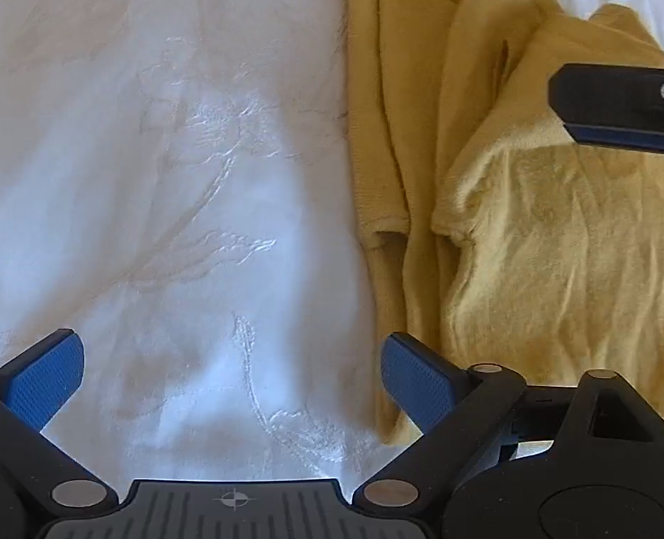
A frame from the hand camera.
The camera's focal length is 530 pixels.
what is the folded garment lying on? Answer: It's lying on a white cloth with a floral pattern.
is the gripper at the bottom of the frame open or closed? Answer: It's open, with a wide gap between its two blue pads.
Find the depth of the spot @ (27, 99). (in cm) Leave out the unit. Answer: 17.2
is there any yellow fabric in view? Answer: Yes, there's mustard-yellow fabric on the right side.
